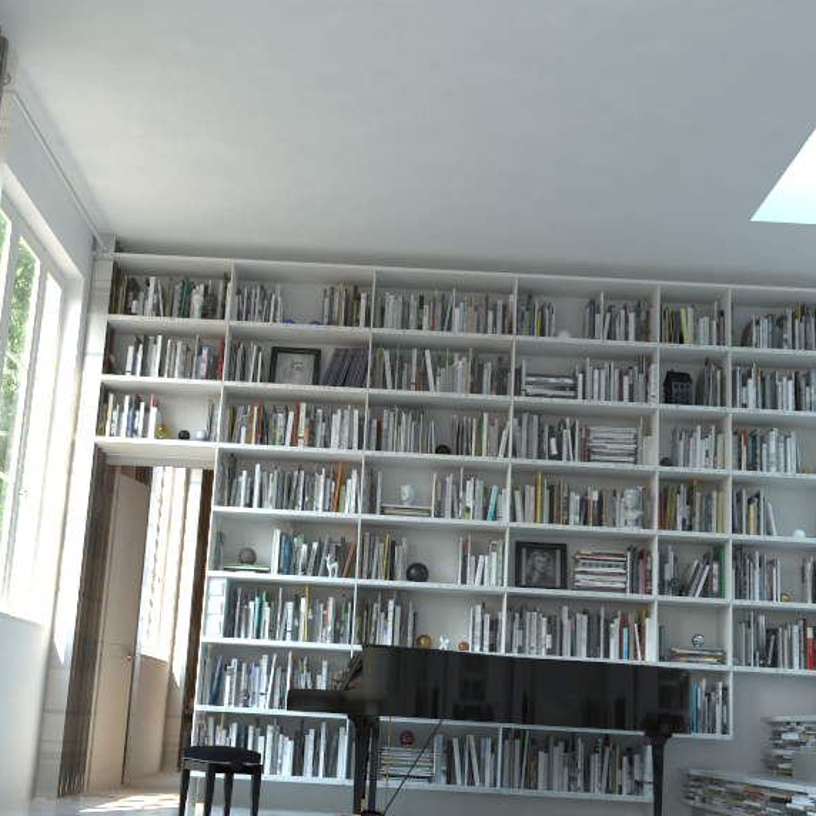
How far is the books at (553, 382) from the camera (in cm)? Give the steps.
Endpoints: (525, 381), (574, 383)
Physical size ≈ 29.6 cm
Size in the image = √((574 - 525)² + (383 - 381)²) = 49 px
Focal length ≈ 1260 px
Depth = focal length · physical size / size in the image = 1260 · 29.6 / 49 = 761.1 cm
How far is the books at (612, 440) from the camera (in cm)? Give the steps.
Endpoints: (589, 440), (636, 440)
Physical size ≈ 27.6 cm
Size in the image = 636 - 589 = 47 px
Depth = focal length · physical size / size in the image = 1260 · 27.6 / 47 = 739.9 cm
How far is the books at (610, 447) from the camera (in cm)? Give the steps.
Endpoints: (589, 448), (636, 445)
Physical size ≈ 27.8 cm
Size in the image = √((636 - 589)² + (448 - 445)²) = 47 px
Depth = focal length · physical size / size in the image = 1260 · 27.8 / 47 = 745.3 cm
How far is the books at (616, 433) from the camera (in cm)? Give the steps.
Endpoints: (589, 432), (636, 433)
Physical size ≈ 28.0 cm
Size in the image = √((636 - 589)² + (433 - 432)²) = 47 px
Depth = focal length · physical size / size in the image = 1260 · 28.0 / 47 = 750.6 cm
